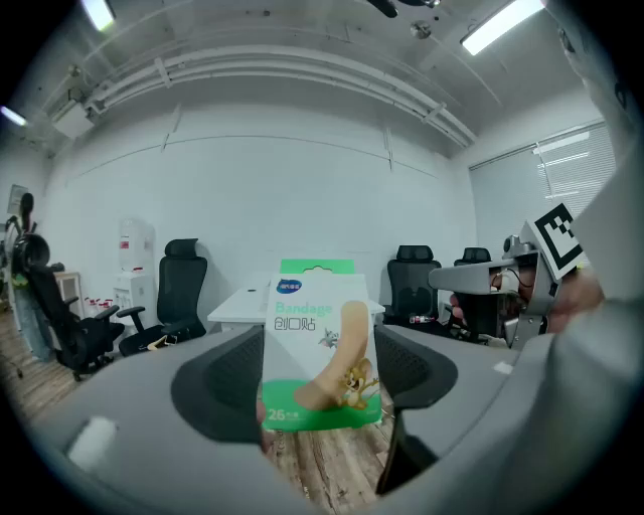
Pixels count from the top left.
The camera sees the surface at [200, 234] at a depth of 3.5 ft.
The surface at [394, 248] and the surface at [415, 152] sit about 4.6 ft from each other.
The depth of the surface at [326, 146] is 4.4 ft.
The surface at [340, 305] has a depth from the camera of 0.3 ft.
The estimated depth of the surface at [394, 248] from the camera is 5.0 ft.
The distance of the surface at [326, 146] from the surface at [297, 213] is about 2.6 ft.
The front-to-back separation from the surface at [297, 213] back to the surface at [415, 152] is 1.2 ft.
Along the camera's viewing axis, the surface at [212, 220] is 3.6 ft out.
